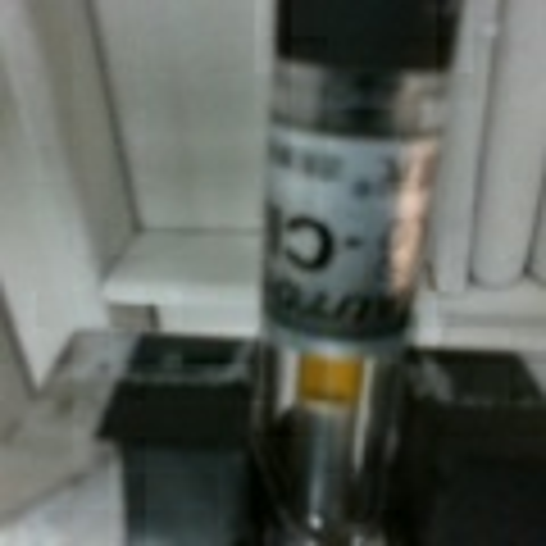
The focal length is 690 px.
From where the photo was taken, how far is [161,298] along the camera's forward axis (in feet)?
0.36

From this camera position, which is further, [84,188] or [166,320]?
[166,320]

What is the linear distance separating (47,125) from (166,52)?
0.85 inches

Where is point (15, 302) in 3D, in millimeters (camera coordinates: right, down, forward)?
(-53, 2, 133)

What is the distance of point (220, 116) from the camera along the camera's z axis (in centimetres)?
10.8

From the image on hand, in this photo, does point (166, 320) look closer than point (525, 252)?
No

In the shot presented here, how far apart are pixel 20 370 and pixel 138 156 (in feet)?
0.18

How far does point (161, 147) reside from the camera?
4.44 inches

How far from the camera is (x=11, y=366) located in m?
0.14

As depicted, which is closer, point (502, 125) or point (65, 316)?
point (502, 125)

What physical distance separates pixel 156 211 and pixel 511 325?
2.48 inches

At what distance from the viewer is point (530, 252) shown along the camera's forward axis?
0.10 m

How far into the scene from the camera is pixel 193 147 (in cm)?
11.2

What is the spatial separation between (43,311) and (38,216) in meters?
0.02

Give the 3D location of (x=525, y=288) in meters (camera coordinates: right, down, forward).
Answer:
(0.034, -0.001, 0.103)

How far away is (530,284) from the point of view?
0.338 feet

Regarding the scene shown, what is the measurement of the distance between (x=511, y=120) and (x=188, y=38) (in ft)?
0.16

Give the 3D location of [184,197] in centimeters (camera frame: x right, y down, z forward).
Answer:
(-1.9, -1.7, 11.8)

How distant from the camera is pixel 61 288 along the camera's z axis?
12.9 centimetres

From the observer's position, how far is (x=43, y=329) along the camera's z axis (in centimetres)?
13.5

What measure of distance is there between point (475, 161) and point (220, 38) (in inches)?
1.63
